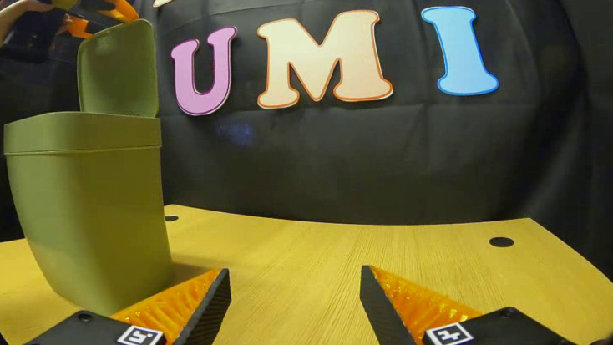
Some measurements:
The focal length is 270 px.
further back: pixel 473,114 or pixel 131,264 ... pixel 473,114
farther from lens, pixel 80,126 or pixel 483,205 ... pixel 483,205
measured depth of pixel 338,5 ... 63.0 cm
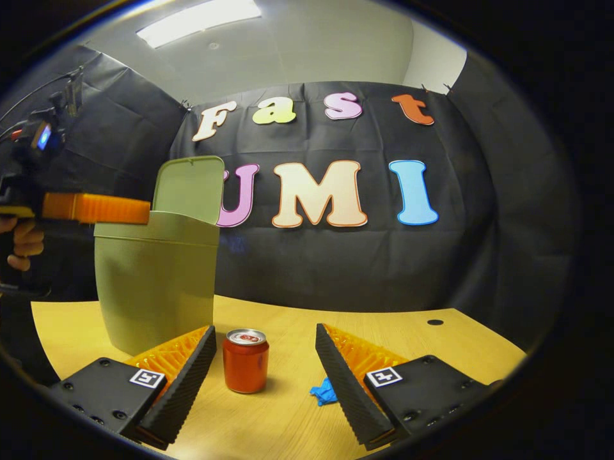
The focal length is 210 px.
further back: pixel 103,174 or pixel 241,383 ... pixel 103,174
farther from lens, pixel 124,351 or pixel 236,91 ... pixel 236,91
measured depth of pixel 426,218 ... 69.4 cm
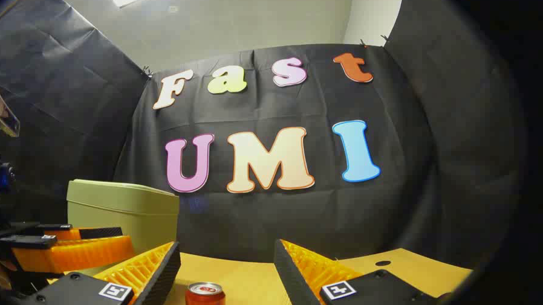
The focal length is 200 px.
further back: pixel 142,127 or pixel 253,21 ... pixel 253,21
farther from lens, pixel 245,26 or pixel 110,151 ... pixel 245,26
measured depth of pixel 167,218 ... 32.2 cm
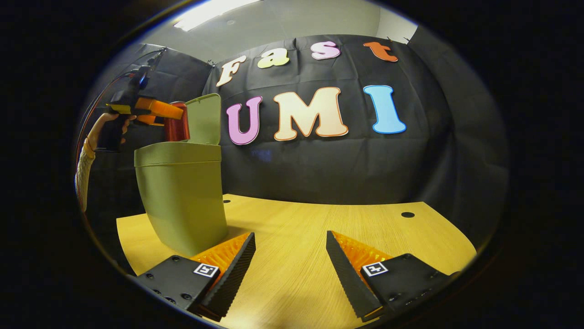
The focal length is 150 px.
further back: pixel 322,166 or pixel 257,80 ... pixel 257,80
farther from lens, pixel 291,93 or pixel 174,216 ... pixel 291,93
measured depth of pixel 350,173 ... 63.1 cm
